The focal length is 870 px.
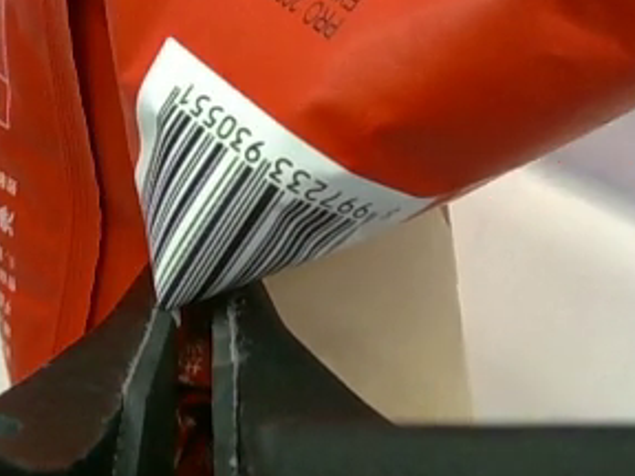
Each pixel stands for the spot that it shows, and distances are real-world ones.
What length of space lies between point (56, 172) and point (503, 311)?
0.477 meters

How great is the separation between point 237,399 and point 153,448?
0.036 ft

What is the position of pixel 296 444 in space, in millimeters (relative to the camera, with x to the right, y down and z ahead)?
(-1, 8, 34)

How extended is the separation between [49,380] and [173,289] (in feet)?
0.095

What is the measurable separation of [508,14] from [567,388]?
1.608 ft

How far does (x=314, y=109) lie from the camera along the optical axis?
0.324ft

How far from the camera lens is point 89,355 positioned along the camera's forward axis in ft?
0.309

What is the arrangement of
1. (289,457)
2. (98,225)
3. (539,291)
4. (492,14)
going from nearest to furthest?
(289,457) → (492,14) → (98,225) → (539,291)

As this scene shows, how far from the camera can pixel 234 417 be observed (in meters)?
0.082

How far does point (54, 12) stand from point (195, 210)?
0.045m

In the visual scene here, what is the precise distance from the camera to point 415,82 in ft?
0.317

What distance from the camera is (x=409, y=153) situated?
3.97 inches

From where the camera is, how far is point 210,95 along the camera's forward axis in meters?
0.105

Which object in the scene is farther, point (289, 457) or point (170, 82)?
point (170, 82)

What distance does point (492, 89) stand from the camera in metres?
0.097

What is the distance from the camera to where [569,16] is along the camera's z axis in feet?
0.305

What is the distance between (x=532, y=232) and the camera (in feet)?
2.062

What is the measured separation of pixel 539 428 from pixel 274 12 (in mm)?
76

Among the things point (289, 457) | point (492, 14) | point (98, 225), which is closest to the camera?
point (289, 457)

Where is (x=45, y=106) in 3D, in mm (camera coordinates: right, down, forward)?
(-46, -22, 141)

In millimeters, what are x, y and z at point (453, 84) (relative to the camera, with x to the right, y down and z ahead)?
(15, -17, 96)

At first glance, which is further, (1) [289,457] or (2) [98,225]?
(2) [98,225]
